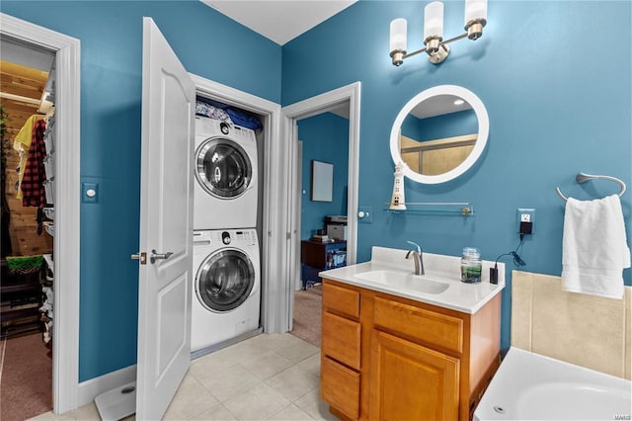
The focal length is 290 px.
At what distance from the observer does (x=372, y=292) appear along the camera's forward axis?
136cm

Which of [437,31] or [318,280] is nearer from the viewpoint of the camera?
[437,31]

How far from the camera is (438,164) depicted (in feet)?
5.55

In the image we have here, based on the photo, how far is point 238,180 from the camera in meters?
2.49

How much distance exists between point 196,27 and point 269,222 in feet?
5.32

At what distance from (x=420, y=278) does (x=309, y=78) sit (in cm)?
183

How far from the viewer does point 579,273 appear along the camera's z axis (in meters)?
1.19

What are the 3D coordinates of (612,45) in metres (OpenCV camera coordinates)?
(1.26, -0.70, 1.21)

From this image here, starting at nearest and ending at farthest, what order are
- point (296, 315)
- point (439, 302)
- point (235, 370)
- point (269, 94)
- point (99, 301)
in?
point (439, 302) → point (99, 301) → point (235, 370) → point (269, 94) → point (296, 315)

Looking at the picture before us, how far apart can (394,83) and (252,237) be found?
168 centimetres

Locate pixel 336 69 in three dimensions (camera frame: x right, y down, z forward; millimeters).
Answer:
(157, -1093, 2215)

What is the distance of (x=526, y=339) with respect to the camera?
1385mm

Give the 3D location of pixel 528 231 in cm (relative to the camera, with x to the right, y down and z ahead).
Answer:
(102, 10, 137)

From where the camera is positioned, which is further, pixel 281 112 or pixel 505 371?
pixel 281 112

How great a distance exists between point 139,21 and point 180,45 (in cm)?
27

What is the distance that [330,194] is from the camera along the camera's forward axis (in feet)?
14.4

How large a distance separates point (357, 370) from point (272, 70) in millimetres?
2473

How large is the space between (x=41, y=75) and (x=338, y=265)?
3.87 meters

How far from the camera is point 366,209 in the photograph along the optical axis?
2.01m

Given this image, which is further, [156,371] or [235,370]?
[235,370]

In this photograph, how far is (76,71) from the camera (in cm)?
157

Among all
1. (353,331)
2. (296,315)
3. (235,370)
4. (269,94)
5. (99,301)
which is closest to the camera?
(353,331)

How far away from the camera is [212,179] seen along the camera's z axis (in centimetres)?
231
